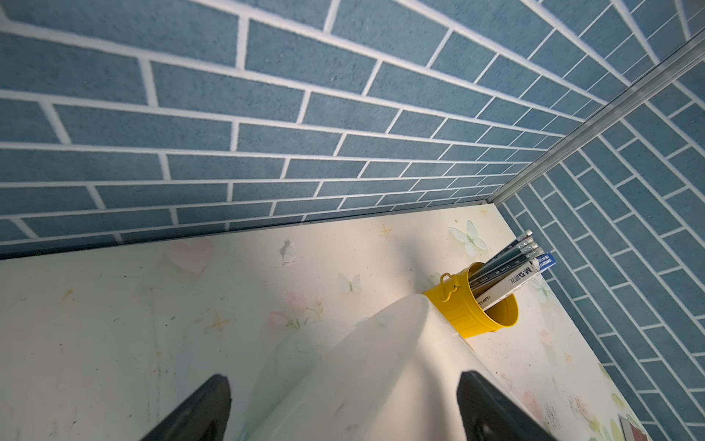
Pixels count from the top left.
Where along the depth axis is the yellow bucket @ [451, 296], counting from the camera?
37.1 cm
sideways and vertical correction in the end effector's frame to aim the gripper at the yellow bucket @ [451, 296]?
Right 16.2 cm, down 15.5 cm
